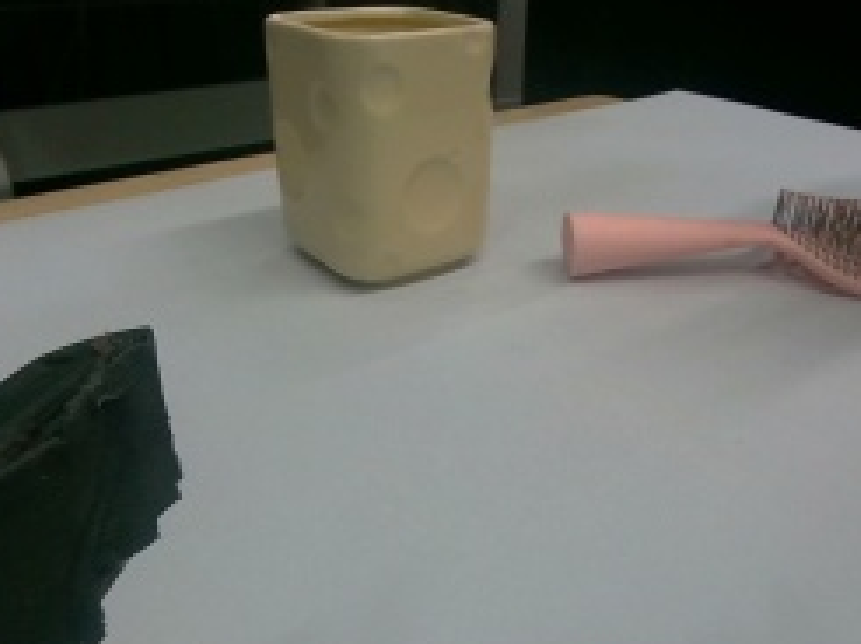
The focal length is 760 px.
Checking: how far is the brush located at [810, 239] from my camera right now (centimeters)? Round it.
36 cm
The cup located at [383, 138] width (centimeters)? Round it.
10 cm
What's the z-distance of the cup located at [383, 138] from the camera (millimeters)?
308 mm
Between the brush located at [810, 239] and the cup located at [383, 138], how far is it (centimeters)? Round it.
21 cm
